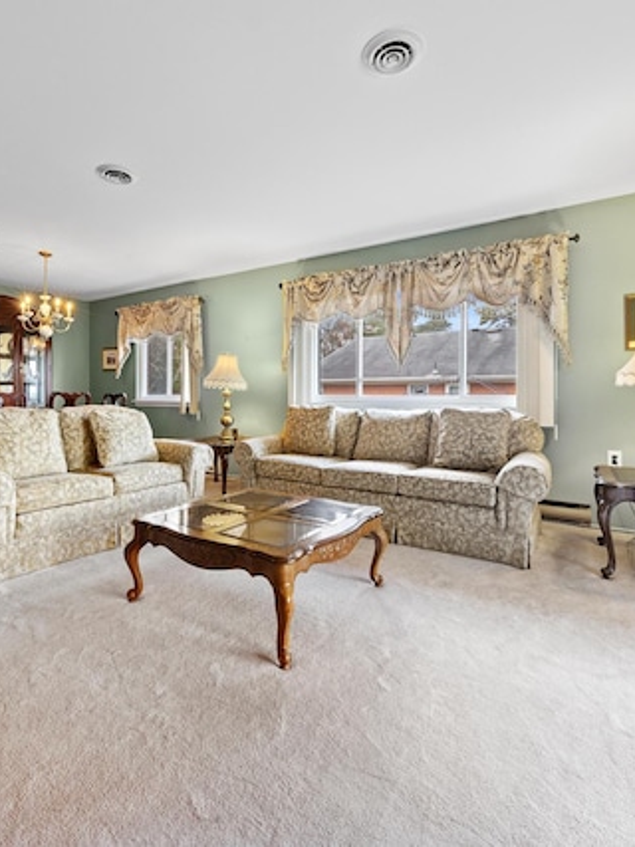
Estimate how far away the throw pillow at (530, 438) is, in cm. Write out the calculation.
Opposite edges: (524, 415), (524, 452)
Real span ~ 25.1 cm
Span in the image = 452 - 415 = 37 px
Focal length ~ 490 px
Depth = focal length * real span / span in the image = 490 * 25.1 / 37 = 332.4 cm
